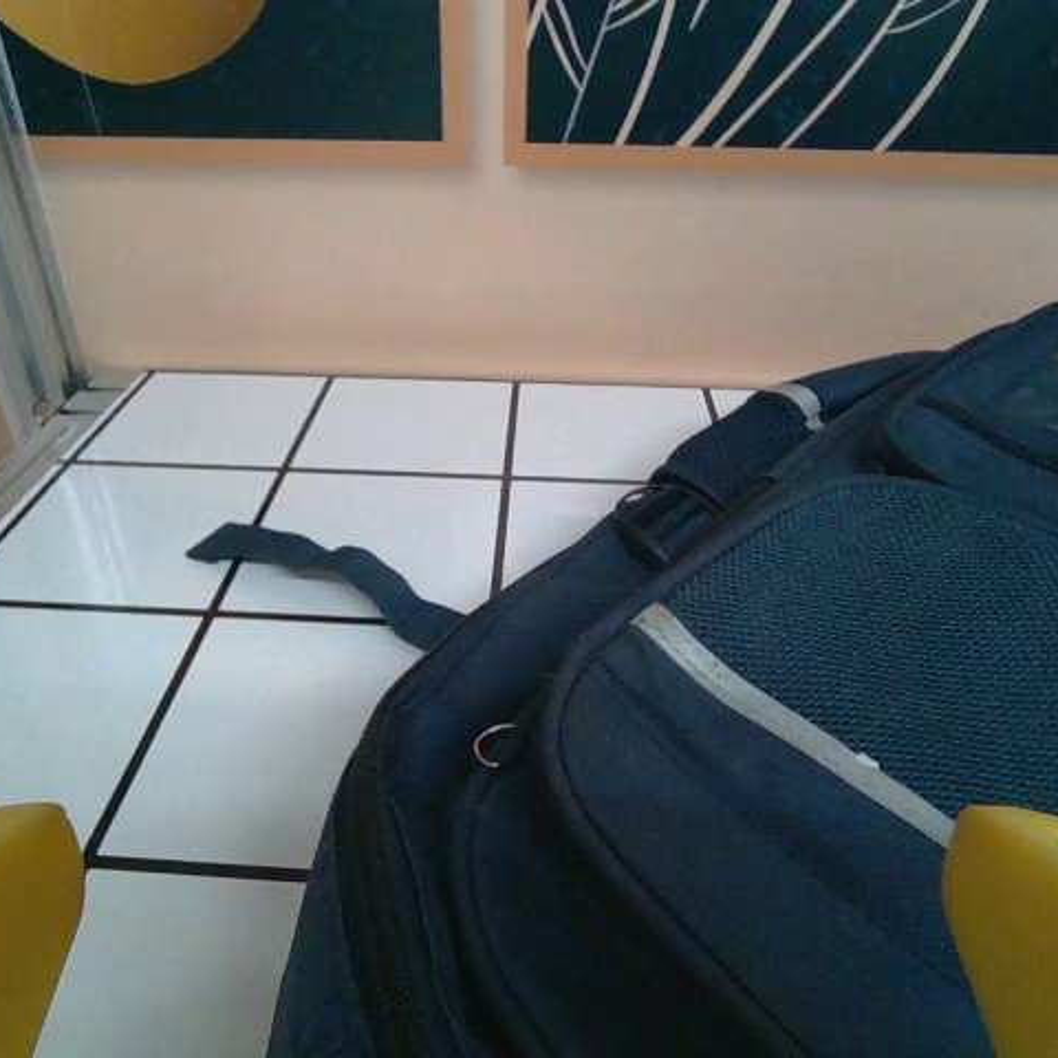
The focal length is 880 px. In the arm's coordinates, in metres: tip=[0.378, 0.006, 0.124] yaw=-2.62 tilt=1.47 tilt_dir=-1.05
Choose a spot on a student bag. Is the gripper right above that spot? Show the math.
Student bag: at (787, 728)
Going straight down, the gripper lands: below the image
Offset right in the image ≈ 0.059 m
Offset up in the image ≈ 0.068 m
Image right, in the arm's axes = (cos(yaw), sin(yaw)) = (cos(-2.62), sin(-2.62)) = (-0.867, -0.498)
Image up, in the arm's axes = (-sin(yaw), cos(yaw)) = (0.498, -0.867)
Move = offset right × image right + offset up × image up = 0.059 × (-0.867, -0.498) + 0.068 × (0.498, -0.867) = (-0.017, -0.088) m
Goal = tip + move = (0.378, 0.006) + (-0.017, -0.088) = (0.361, -0.082) m
Length of the move = √((-0.017)² + (-0.088)²) = 0.090 m
Lined up (within 0.02 m)? 0.090 ≥ 0.02, so no
